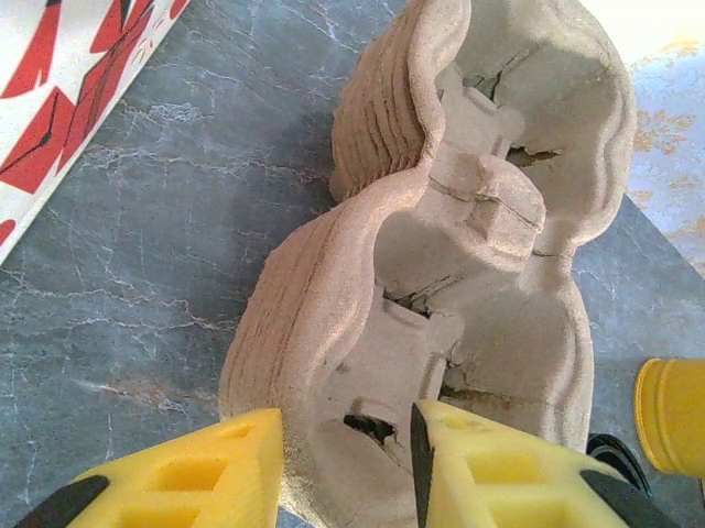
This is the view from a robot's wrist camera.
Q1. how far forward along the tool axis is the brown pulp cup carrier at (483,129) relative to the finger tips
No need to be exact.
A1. 14 centimetres

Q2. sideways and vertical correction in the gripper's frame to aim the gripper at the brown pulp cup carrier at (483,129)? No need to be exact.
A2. 6 centimetres right, then 4 centimetres up

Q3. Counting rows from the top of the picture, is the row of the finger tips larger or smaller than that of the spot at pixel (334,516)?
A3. smaller

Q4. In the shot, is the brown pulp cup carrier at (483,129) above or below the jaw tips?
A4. above

